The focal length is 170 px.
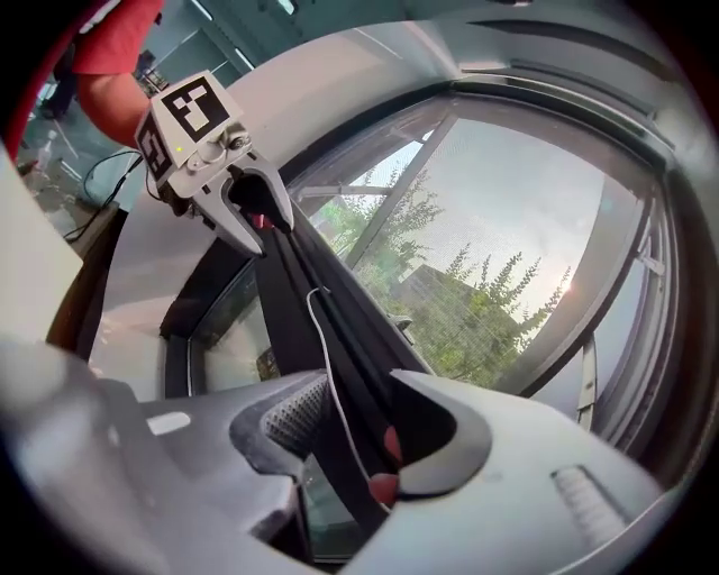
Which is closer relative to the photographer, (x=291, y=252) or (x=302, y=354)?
(x=302, y=354)

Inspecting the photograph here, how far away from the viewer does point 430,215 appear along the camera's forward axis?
48.6 cm

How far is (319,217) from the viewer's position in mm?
507

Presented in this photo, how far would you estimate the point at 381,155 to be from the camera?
46.0 centimetres

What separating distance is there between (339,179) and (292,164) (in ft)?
0.46

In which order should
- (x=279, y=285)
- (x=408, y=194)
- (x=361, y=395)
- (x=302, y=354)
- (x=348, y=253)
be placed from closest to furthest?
(x=361, y=395) → (x=302, y=354) → (x=279, y=285) → (x=408, y=194) → (x=348, y=253)

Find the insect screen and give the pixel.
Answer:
(495, 282)

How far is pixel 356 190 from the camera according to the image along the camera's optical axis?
0.49 m

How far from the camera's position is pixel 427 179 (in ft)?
1.63

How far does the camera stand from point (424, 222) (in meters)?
0.50

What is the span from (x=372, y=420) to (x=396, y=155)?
0.67 m

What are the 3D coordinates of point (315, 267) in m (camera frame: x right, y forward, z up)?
(-0.051, 0.199, 0.024)

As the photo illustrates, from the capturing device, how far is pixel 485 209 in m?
0.38

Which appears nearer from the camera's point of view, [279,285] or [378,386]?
[378,386]

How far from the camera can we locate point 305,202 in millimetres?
442

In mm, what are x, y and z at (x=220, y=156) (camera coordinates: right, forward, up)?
(-131, 113, 126)

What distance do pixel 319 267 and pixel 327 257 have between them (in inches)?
0.60

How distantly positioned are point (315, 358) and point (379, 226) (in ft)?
1.83
